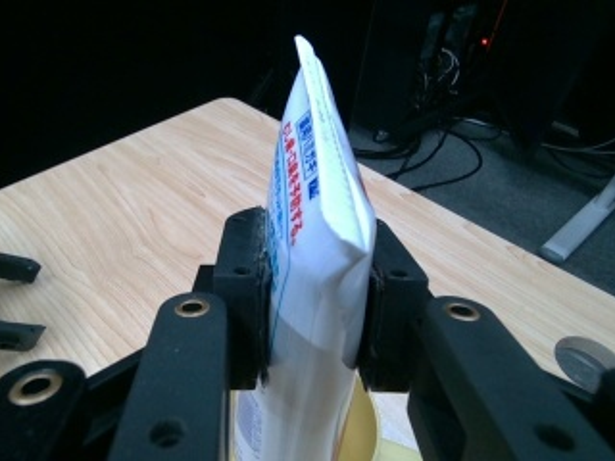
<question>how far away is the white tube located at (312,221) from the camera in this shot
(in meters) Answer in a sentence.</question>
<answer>In this image, the depth of the white tube located at (312,221) is roughly 0.07 m.</answer>
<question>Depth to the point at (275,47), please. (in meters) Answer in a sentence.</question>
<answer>The point at (275,47) appears at a camera distance of 1.44 m.</answer>
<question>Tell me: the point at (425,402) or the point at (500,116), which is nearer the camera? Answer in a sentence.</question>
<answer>For the point at (425,402) versus the point at (500,116), closer to the camera is the point at (425,402).</answer>
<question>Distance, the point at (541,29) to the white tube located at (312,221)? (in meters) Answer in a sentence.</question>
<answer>The estimated distance from the white tube located at (312,221) to the point at (541,29) is 1.67 m.</answer>
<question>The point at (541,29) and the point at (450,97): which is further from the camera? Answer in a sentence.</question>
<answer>Of the point at (541,29) and the point at (450,97), the one sitting further away is the point at (450,97).</answer>
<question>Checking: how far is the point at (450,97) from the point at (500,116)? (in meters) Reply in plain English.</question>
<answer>Straight-line distance, the point at (450,97) to the point at (500,116): 0.23 m.</answer>
